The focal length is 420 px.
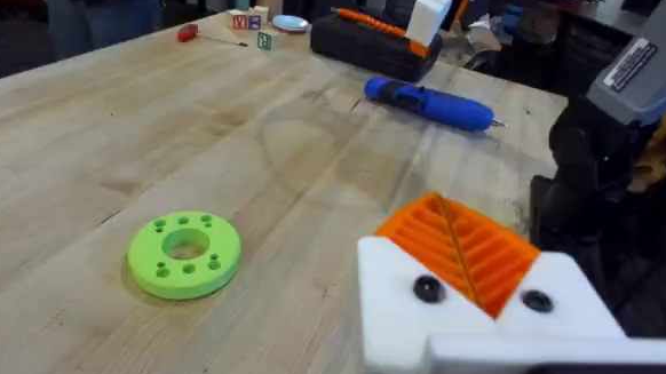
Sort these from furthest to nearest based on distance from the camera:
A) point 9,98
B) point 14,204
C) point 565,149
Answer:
point 9,98 > point 565,149 > point 14,204

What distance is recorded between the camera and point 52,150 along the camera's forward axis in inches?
18.01

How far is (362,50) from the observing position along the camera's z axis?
792 millimetres

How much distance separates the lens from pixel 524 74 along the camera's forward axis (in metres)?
1.850

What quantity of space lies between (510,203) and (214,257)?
36.5 centimetres

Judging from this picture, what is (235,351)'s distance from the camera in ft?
0.992

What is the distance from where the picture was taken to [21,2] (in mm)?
3085

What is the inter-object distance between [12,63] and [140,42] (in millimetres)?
2334

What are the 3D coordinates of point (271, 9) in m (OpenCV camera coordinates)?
(-0.143, -0.415, 0.978)

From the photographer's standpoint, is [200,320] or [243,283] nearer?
[200,320]

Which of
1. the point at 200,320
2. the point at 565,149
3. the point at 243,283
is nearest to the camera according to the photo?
the point at 200,320

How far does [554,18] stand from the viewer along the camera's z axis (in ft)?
5.626

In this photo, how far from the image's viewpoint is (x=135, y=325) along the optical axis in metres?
0.307

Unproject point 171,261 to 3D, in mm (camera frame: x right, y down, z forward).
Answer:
(-130, 60, 335)

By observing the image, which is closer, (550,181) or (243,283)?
(243,283)

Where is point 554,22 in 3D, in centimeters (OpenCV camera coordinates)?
(91.7, -68.2, 171.9)

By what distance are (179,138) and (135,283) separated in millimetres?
227

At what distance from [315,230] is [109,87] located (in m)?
0.391

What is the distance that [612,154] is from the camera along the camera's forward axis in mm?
396

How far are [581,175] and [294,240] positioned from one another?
11.75 inches

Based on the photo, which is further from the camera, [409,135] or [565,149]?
[409,135]

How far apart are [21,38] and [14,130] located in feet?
9.686

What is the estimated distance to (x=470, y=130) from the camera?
0.666m
